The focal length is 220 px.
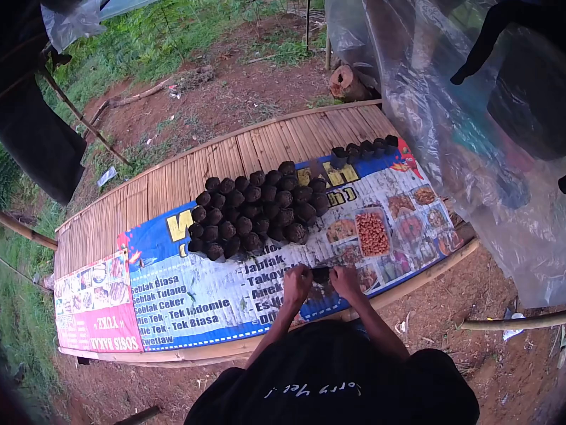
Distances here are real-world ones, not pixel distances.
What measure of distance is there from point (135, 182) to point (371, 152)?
1.15 meters

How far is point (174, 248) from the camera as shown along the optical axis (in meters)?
0.79

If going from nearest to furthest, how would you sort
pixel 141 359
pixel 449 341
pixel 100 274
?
1. pixel 141 359
2. pixel 100 274
3. pixel 449 341

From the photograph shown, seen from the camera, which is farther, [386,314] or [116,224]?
[386,314]

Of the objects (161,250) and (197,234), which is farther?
(161,250)

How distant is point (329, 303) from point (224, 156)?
2.411 feet

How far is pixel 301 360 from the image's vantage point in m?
0.33

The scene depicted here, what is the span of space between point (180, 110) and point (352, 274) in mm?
3252

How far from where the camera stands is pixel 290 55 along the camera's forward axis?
3.02 meters

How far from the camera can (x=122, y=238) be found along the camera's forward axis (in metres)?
0.84

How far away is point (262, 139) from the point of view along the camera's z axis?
3.067 feet

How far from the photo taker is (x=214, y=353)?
618mm

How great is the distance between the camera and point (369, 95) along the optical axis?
111.8 centimetres

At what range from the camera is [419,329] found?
1.18 meters

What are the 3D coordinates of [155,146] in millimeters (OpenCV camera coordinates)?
(-1762, -905, 2509)

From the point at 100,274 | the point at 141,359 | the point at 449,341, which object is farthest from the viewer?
the point at 449,341

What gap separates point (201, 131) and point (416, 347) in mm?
3023

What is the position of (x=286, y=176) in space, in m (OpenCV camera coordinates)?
(0.012, -0.129, 0.767)

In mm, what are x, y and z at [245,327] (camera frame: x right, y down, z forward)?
(-128, 382, 643)

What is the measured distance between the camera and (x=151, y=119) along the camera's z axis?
289.4 centimetres

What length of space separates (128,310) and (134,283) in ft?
0.44

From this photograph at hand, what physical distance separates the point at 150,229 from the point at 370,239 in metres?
0.89

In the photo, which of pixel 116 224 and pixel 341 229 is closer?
pixel 341 229
